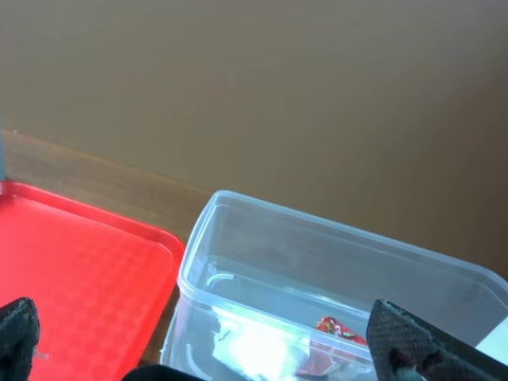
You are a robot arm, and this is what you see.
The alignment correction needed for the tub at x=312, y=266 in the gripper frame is 123 millimetres right and 171 millimetres down.
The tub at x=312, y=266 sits 326 millimetres from the gripper's fingertips.
